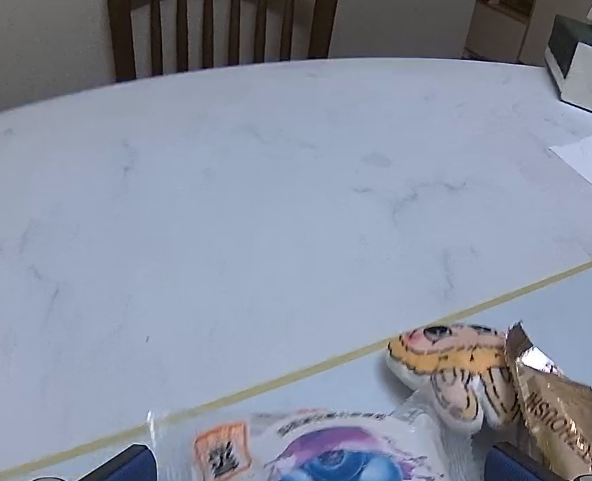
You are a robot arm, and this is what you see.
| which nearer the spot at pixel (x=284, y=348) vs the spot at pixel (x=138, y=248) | the spot at pixel (x=284, y=348) |
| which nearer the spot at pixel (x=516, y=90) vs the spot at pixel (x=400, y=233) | the spot at pixel (x=400, y=233) |
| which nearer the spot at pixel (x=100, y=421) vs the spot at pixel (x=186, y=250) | the spot at pixel (x=100, y=421) |
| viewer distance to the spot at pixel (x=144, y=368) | 195 mm |
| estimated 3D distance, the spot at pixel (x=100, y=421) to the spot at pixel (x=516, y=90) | 482 mm |
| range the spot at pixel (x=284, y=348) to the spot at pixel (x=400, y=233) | 101 mm |
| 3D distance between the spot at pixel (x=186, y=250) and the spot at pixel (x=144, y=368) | 72 mm |
